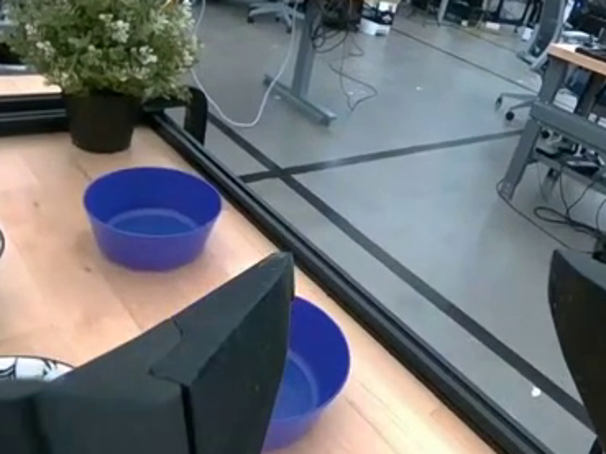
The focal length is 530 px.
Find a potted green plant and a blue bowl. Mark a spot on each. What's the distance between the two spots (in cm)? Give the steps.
Potted green plant: at (97, 35), depth: about 51.9 cm
Blue bowl: at (153, 204), depth: about 53.4 cm
Difference in the image plane: about 17.7 cm
Depth difference = 53.4 - 51.9 = 1.5 cm
Distance = sqrt(difference in the image plane^2 + depth difference^2) = sqrt(17.7^2 + 1.5^2) = 17.8 cm
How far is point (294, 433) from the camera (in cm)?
34.1
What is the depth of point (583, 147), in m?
2.814
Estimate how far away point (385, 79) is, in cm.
428.6
